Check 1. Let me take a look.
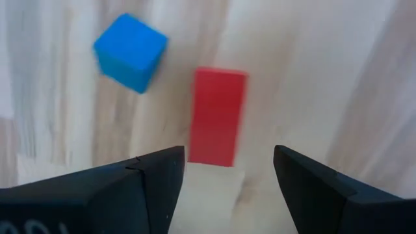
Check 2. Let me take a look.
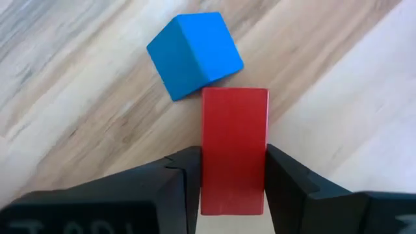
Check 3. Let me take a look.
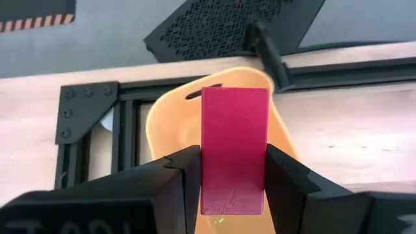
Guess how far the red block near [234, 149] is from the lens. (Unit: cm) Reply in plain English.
Relative to the camera, the red block near [234, 149] sits at a depth of 10 cm.
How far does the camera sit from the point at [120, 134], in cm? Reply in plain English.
Measured from the camera, the point at [120, 134] is 21 cm away.
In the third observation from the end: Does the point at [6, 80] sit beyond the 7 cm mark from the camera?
yes
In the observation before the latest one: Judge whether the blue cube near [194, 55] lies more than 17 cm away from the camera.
no
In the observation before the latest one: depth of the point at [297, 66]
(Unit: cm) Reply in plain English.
The distance from the camera to the point at [297, 66] is 11 cm.
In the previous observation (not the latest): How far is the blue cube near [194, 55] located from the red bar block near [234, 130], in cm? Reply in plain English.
Measured in 3D, the distance from the blue cube near [194, 55] to the red bar block near [234, 130] is 4 cm.
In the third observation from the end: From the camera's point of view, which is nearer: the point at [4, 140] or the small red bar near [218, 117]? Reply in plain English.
Of the point at [4, 140] and the small red bar near [218, 117], the shallower in depth is the small red bar near [218, 117].
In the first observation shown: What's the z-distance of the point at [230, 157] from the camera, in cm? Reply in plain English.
The depth of the point at [230, 157] is 14 cm.
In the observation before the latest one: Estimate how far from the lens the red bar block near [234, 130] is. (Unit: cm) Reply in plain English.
The red bar block near [234, 130] lies at roughly 9 cm from the camera.
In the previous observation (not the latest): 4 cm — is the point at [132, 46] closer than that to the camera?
no
